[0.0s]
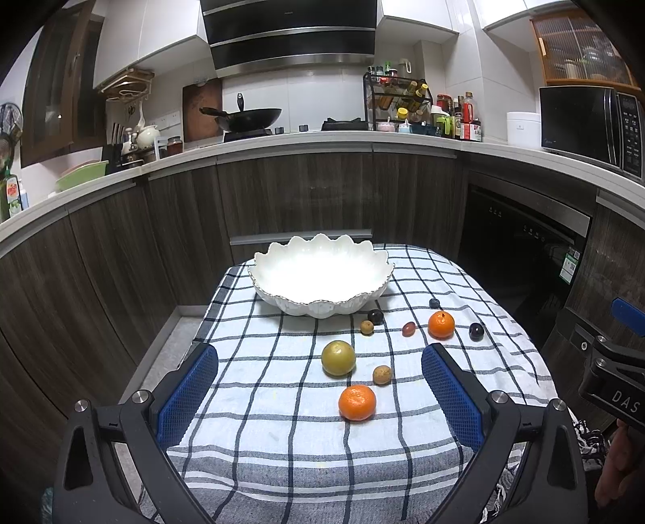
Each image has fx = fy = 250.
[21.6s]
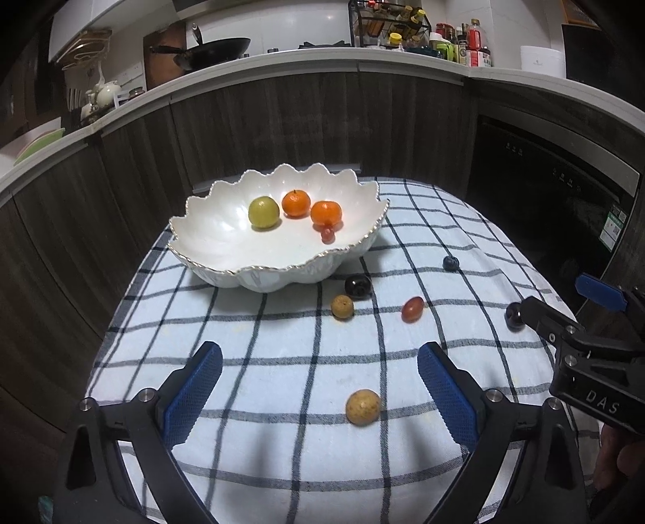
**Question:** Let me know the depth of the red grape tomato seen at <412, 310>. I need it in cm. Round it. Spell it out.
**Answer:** Twenty-three centimetres

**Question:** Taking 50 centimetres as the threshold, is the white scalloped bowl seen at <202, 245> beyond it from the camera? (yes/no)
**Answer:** No

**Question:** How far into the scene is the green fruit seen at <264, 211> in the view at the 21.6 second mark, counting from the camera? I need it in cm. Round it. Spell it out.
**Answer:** Thirty-four centimetres

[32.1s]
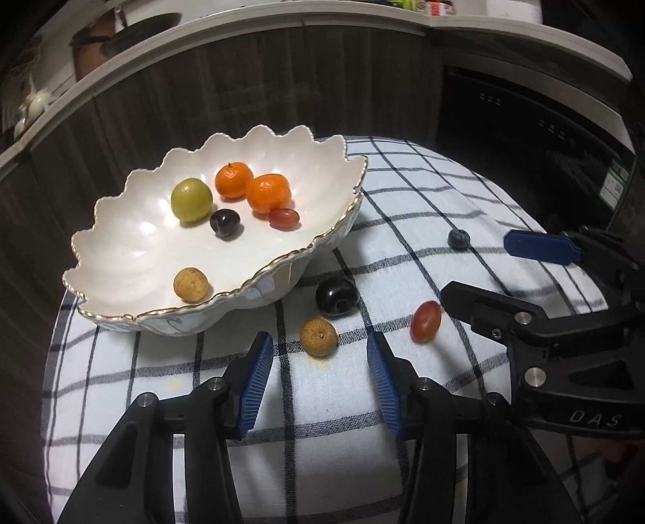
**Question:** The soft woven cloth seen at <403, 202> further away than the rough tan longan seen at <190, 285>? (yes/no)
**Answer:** Yes

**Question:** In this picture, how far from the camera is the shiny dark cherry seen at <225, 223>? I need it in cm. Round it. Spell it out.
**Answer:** Twenty-one centimetres

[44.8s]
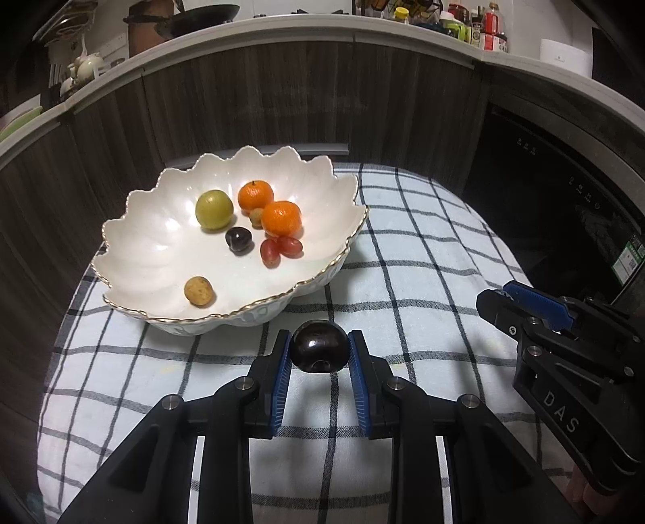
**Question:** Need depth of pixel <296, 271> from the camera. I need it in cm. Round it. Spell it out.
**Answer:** Twenty-four centimetres

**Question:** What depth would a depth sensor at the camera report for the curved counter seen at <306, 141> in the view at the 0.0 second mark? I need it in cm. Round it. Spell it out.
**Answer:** Seventy-eight centimetres

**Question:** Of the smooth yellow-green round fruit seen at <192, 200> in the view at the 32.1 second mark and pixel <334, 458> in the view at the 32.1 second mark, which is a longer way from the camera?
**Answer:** The smooth yellow-green round fruit seen at <192, 200> in the view at the 32.1 second mark

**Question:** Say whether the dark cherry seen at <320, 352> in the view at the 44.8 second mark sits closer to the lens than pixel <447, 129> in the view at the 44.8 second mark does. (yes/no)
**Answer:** Yes

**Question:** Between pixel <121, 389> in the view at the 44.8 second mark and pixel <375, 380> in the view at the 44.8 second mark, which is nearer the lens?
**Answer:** Pixel <375, 380> in the view at the 44.8 second mark

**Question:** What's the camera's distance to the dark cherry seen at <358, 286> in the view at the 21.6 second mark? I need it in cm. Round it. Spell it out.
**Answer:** Twenty-five centimetres

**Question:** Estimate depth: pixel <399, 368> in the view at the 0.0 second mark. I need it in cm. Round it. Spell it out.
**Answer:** Thirty-two centimetres

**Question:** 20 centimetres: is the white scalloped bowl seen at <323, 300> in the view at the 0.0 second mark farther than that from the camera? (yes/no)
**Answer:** Yes

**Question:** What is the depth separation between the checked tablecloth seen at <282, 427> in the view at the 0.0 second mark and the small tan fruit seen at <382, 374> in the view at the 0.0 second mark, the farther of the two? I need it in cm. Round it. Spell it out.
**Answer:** Four centimetres

